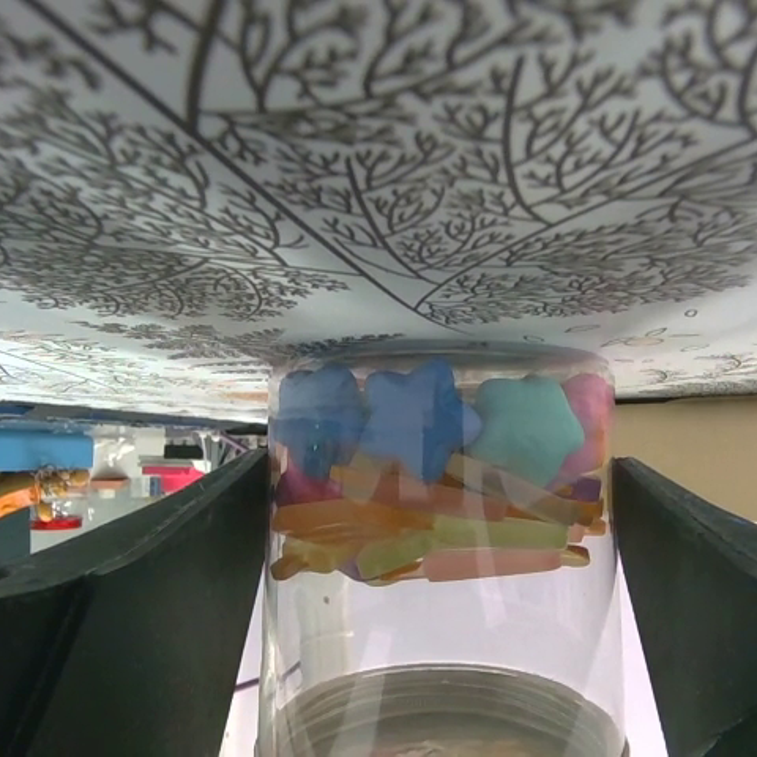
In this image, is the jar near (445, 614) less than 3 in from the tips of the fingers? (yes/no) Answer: Yes.
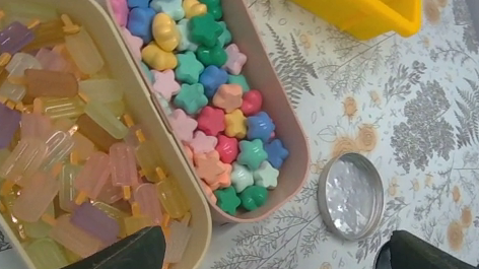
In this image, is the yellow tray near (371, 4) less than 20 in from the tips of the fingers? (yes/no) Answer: Yes.
